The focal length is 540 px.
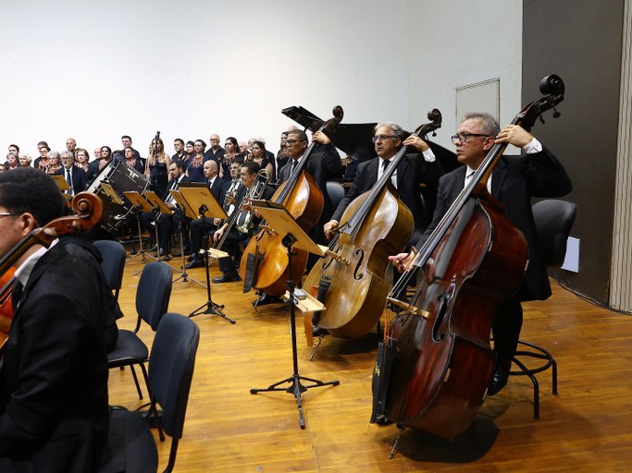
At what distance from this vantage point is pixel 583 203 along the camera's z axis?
4658 mm

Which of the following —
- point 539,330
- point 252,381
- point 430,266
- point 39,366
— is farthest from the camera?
point 539,330

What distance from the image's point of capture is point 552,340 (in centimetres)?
367

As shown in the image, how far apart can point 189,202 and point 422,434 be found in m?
3.43

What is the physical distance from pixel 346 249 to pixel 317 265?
32cm

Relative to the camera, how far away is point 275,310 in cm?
477

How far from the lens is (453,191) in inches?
117

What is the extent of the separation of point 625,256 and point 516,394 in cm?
193

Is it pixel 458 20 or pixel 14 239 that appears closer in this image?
pixel 14 239

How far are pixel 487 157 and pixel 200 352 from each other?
2428 millimetres

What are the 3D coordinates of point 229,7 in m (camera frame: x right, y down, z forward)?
(-1.68, -4.43, 10.41)

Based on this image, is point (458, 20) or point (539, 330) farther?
point (458, 20)

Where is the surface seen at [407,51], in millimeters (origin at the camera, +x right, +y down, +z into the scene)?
(1787, -3619, 10502)

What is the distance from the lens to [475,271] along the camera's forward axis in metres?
2.16

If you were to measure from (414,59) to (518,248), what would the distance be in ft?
28.3

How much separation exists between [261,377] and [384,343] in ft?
4.19

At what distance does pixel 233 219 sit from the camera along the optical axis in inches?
213

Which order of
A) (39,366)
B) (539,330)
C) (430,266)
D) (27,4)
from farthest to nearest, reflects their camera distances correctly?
(27,4) → (539,330) → (430,266) → (39,366)

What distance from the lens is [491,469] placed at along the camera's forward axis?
2266mm

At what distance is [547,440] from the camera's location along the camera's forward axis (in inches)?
97.5

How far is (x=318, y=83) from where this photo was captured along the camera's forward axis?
10641mm

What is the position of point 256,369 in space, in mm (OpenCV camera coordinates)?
(-383, 858, 3478)

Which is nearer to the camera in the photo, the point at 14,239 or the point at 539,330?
the point at 14,239
